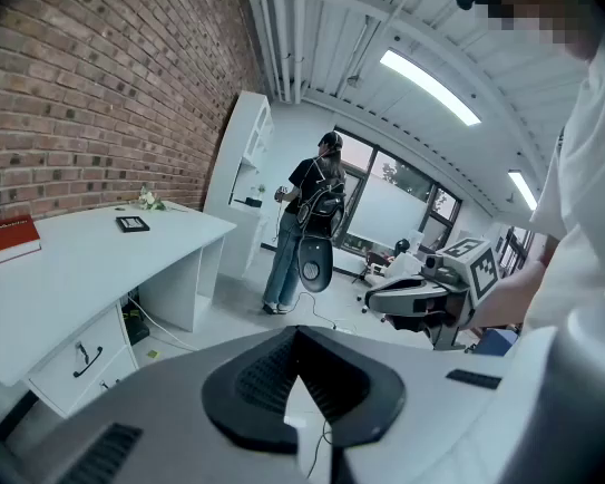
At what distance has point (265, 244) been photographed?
9.733 ft

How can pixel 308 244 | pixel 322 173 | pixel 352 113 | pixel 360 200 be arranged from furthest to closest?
pixel 360 200 > pixel 352 113 > pixel 308 244 > pixel 322 173

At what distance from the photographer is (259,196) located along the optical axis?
7.921ft

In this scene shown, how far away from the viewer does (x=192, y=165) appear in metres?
1.19

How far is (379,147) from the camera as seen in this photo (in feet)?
9.80

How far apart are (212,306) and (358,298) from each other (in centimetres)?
198.7

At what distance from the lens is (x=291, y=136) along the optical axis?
100.79 inches

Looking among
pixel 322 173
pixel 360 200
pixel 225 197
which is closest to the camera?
pixel 322 173

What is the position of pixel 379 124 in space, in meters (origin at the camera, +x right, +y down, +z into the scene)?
(1.428, -2.139, 2.573)

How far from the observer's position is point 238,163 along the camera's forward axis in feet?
4.81

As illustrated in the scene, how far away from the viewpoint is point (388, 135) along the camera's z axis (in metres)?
2.65

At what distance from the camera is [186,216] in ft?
2.88

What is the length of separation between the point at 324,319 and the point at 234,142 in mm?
2024

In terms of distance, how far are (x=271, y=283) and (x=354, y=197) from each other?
253.4 cm

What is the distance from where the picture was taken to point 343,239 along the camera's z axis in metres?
3.41

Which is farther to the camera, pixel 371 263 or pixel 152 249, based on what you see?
pixel 371 263

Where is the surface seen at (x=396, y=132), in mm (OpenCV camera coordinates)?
(1792, -2063, 2638)

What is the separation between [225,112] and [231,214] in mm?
1039

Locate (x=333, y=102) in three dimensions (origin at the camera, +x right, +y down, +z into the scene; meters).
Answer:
(0.569, -2.426, 2.405)

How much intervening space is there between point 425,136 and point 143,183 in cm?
402.1

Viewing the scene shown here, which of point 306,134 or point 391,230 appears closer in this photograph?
point 306,134

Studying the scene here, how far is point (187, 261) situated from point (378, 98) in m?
3.13

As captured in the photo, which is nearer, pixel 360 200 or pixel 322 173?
pixel 322 173
